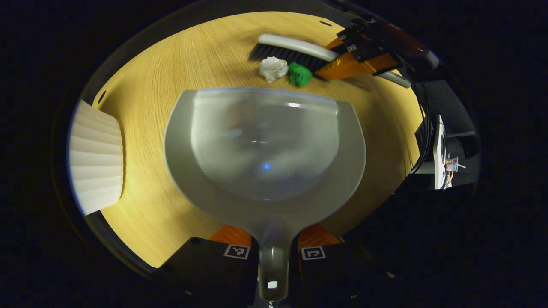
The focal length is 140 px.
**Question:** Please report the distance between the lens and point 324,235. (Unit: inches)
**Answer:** 3 in.

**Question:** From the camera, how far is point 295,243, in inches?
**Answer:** Maybe 3 in.

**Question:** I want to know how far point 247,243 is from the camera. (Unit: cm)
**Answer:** Somewhere near 8 cm.

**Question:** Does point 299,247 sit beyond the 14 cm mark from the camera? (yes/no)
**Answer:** No.

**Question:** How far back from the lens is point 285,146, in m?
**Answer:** Roughly 0.15 m.

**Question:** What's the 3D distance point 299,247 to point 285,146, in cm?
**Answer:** Straight line: 11 cm.

